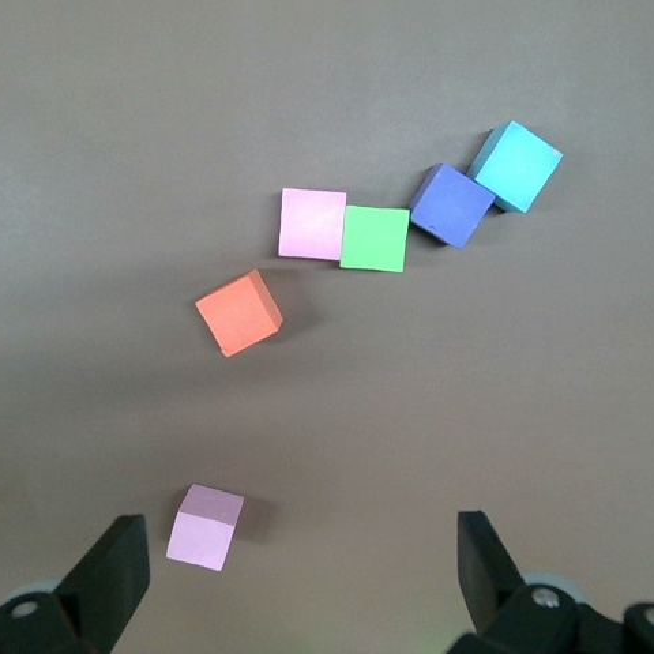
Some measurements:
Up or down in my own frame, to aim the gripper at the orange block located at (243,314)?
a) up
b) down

a

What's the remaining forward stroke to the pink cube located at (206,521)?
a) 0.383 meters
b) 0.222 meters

a

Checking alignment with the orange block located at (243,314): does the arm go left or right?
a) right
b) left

b

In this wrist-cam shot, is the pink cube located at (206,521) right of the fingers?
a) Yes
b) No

b

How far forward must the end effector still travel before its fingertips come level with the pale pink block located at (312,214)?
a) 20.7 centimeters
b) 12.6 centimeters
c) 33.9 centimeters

c

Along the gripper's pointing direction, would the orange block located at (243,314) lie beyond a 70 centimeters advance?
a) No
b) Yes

a

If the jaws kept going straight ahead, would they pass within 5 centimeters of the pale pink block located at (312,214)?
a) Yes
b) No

b

